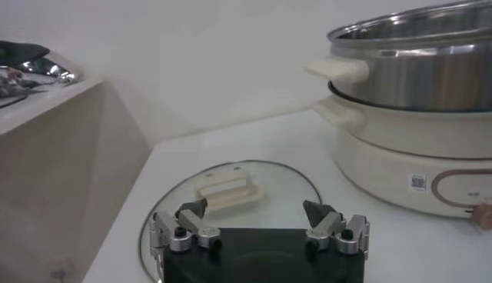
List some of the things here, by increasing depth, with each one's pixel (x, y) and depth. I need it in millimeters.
1. stainless steel steamer pot: [434, 58], 231 mm
2. white electric cooker: [410, 105], 263 mm
3. glass pot lid: [245, 194], 379 mm

